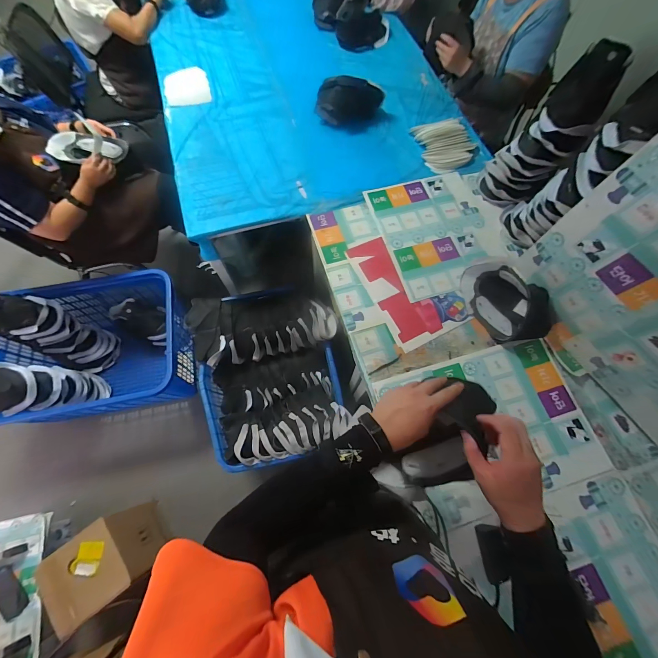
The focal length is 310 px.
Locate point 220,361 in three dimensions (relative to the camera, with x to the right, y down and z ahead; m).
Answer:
(-0.478, 0.141, 1.347)

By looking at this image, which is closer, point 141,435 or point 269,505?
point 269,505

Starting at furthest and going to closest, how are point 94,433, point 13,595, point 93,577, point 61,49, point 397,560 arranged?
point 61,49
point 94,433
point 13,595
point 93,577
point 397,560

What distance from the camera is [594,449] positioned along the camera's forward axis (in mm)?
867

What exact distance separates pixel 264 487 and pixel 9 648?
1.46m

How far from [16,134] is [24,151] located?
7.0 cm

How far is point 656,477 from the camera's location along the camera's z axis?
86.8 centimetres

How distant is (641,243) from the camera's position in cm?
68.4

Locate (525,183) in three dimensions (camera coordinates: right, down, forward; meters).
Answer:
(0.702, -0.522, 1.098)

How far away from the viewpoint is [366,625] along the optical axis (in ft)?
0.81

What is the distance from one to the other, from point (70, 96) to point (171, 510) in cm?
236.4

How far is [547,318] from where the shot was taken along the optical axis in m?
0.86

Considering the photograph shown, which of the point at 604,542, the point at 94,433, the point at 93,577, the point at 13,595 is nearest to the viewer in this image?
the point at 604,542

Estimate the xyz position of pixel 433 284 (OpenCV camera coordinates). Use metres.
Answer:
(0.345, -0.146, 1.011)

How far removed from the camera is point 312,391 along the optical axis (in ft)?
4.04

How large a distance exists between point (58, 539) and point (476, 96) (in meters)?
2.68

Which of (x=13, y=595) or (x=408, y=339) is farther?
(x=13, y=595)

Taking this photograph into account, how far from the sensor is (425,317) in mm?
976

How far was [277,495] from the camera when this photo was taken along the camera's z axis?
470 millimetres

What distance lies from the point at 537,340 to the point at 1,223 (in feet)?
6.06

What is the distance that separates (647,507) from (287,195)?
1.42 metres

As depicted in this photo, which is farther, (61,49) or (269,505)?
(61,49)

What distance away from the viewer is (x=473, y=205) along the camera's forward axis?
3.687 ft
